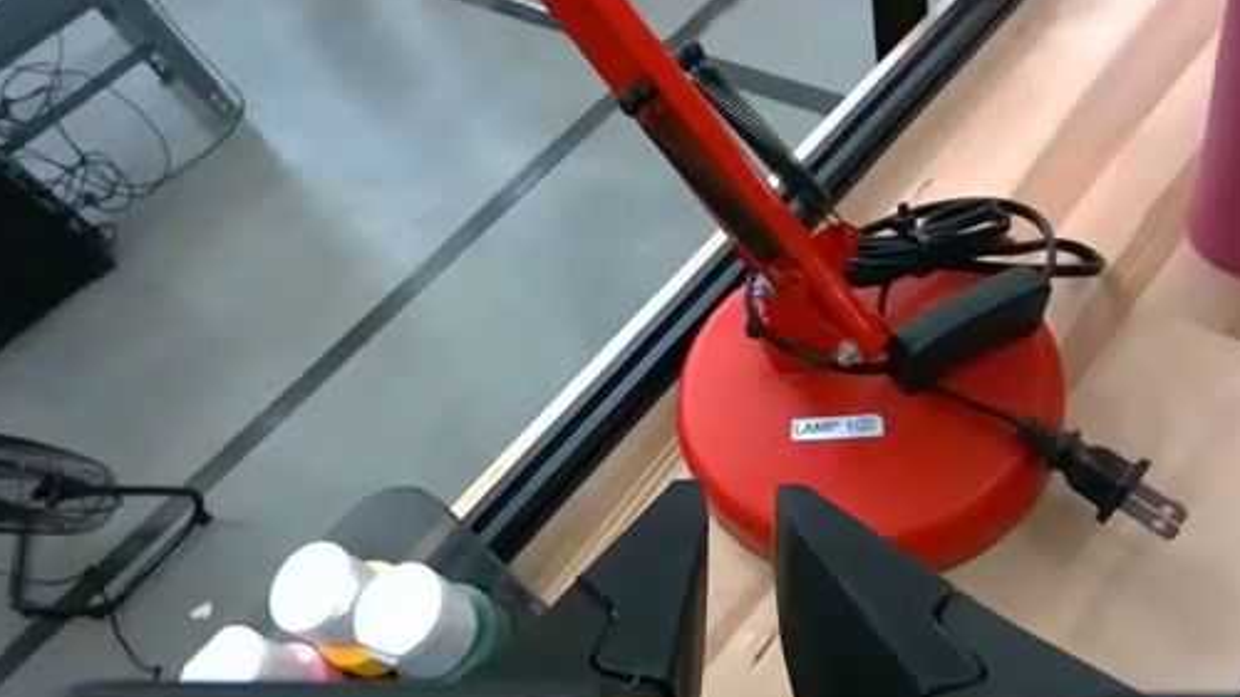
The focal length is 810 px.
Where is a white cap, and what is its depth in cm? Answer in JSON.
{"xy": [415, 608], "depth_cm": 21.8}
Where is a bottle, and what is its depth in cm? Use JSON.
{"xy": [239, 658], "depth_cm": 22.5}
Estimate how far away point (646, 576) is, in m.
0.08
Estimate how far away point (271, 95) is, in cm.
259.0
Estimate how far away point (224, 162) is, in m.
2.42
